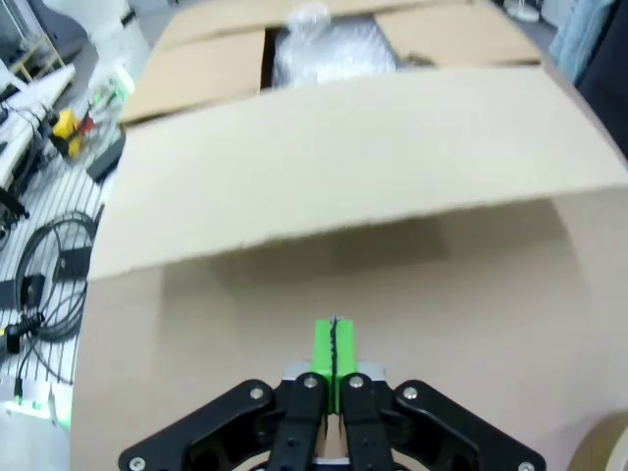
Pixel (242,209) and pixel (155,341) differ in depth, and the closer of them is pixel (242,209).
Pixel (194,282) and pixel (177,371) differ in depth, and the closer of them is pixel (177,371).
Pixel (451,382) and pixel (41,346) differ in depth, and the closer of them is pixel (451,382).
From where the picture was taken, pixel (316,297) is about 25.9 centimetres away.
